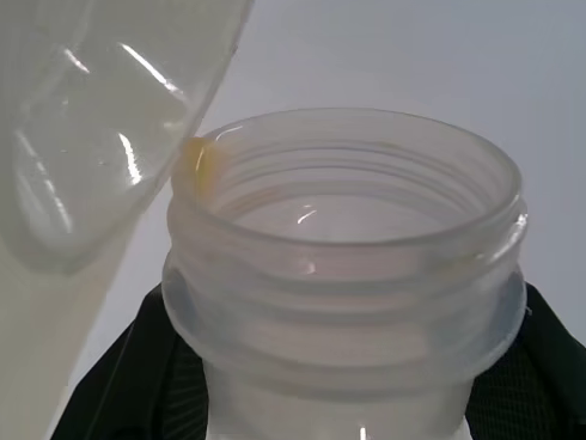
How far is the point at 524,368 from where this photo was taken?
6.6cm

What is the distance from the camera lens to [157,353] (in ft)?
0.213

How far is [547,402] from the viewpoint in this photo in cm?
6.3

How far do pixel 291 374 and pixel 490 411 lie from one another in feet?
0.110

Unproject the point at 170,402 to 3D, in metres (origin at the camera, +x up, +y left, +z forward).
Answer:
(-0.025, 0.016, 0.062)

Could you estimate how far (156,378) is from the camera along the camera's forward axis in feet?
0.204

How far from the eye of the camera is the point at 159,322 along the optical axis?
2.69 inches

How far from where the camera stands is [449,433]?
0.269 ft

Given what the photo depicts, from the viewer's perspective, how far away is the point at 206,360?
0.228ft

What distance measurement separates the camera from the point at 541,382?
64 mm

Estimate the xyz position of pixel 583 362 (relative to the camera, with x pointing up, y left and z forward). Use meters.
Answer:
(-0.020, -0.041, 0.066)

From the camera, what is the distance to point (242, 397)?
0.071 meters

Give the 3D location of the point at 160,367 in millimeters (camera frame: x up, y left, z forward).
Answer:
(-20, 18, 63)
